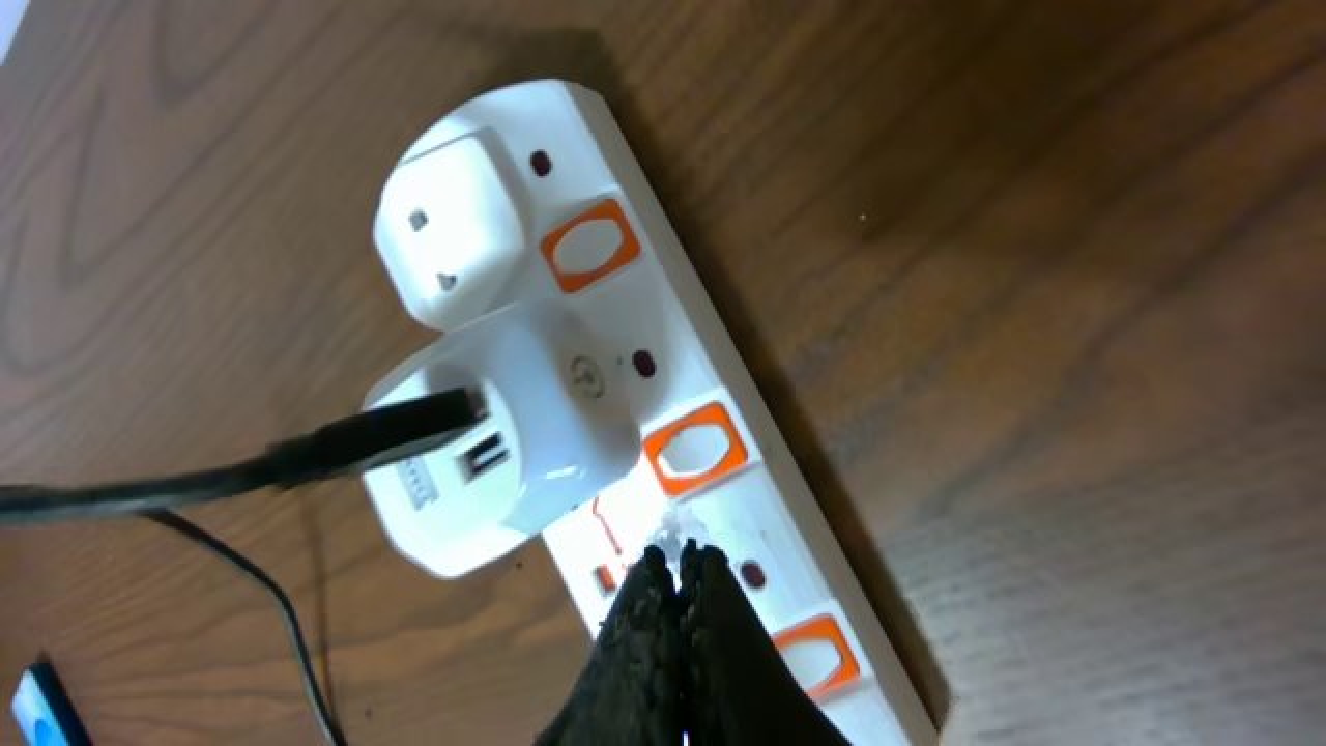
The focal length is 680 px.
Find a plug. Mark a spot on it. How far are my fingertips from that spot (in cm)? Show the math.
Where the fingertips would meet: at (655, 617), depth ≈ 9.5 cm
Plug: at (467, 498), depth ≈ 14.2 cm
Forward = object depth − fingertip depth = 14.2 − 9.5 = 4.7 cm
Right of the fingertips ≈ -4.0 cm
Down from the fingertips ≈ -0.8 cm
Distance = √(forward² + right² + down²) = √(4.7² + (-4.0)² + (-0.8)²) = 6.2 cm
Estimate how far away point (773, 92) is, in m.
0.156
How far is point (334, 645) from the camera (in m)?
0.277
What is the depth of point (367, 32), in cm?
21.3
